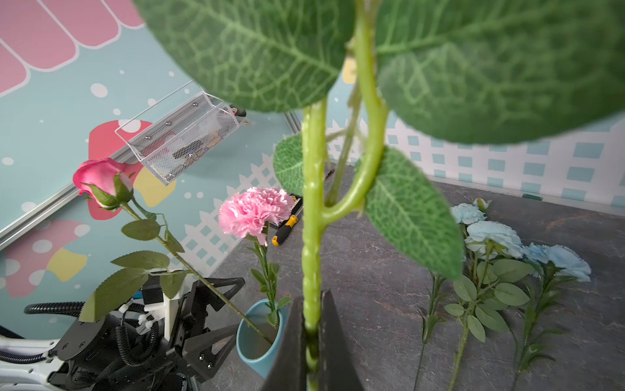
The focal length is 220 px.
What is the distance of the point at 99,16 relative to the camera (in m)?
0.527

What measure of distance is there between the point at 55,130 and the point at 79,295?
1.334 ft

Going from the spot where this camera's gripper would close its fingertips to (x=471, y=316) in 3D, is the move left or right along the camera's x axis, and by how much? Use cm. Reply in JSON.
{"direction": "right", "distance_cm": 26.2}

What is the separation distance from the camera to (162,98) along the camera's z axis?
63.1cm

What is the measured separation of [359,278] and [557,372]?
0.980 feet

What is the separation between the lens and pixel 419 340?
14.82 inches

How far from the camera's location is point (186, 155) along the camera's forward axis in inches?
22.68

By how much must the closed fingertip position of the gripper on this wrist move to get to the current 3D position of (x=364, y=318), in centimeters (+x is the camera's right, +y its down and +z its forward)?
(11.3, 19.0, 34.2)

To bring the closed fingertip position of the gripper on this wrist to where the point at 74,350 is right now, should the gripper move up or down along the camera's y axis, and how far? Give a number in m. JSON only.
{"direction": "down", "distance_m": 0.137}

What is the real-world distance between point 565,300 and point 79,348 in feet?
2.233

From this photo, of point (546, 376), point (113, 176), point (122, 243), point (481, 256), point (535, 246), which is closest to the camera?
point (113, 176)

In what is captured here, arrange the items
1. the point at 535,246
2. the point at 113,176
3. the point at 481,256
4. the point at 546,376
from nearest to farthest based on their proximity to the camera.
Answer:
the point at 113,176 < the point at 546,376 < the point at 535,246 < the point at 481,256

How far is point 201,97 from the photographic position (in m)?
0.665

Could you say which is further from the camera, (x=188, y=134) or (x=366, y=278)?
(x=188, y=134)

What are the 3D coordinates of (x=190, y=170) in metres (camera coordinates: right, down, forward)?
(-0.383, -0.057, 0.714)

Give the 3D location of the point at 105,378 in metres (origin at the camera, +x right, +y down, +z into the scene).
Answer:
(-0.287, 0.250, 0.310)

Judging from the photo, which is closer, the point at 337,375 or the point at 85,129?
the point at 337,375

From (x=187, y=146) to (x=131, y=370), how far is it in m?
0.439

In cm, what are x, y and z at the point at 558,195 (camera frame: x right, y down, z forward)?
(52.2, 1.2, 45.3)

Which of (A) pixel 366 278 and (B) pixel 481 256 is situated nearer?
(B) pixel 481 256

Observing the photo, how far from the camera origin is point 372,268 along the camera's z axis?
0.500 m

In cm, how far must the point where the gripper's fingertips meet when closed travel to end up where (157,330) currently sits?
35.1

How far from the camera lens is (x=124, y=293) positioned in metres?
0.252

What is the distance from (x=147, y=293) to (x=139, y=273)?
56 millimetres

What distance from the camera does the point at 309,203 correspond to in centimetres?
6.4

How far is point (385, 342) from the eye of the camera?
39.5 centimetres

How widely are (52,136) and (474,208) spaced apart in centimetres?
94.1
